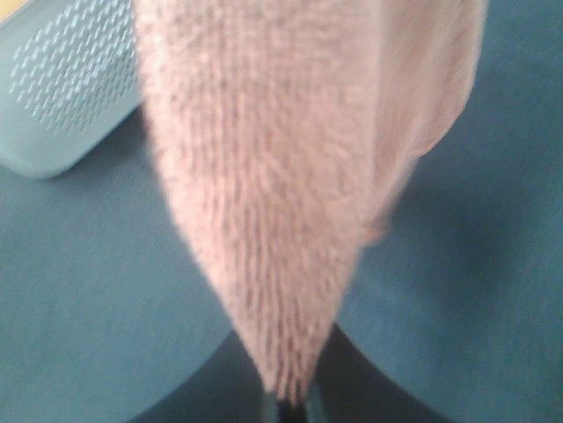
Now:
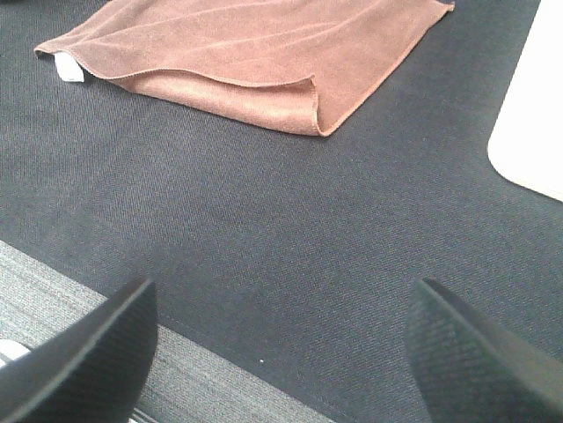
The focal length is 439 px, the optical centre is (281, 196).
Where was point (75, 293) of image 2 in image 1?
out of view
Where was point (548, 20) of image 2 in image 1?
out of view
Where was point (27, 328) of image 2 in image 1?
out of view
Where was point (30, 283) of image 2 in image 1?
out of view
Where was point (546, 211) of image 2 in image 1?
out of view
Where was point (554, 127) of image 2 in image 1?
out of view
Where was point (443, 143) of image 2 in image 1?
out of view
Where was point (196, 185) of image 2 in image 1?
out of view
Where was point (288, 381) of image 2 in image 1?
out of view
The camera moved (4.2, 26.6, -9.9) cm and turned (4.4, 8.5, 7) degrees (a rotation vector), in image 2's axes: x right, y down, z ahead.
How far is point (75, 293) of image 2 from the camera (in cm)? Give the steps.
Same point in image 1: out of view, so can't triangulate
Depth ≈ 31.8 cm
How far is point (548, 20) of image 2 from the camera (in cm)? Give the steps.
Same point in image 1: out of view, so can't triangulate
Depth ≈ 40.5 cm
